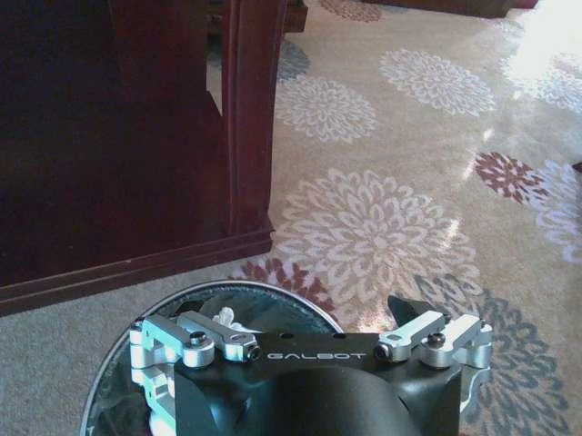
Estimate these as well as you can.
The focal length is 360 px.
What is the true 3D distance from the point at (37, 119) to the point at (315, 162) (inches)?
approx 23.2 in

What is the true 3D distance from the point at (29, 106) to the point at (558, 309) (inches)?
approx 45.2 in

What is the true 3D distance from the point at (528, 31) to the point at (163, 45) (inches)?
approx 79.7 in

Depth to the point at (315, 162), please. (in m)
Depth: 0.881 m.

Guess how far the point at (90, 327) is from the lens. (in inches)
I'd estimate 21.2 in.

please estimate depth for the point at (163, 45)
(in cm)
About 72.1 cm.

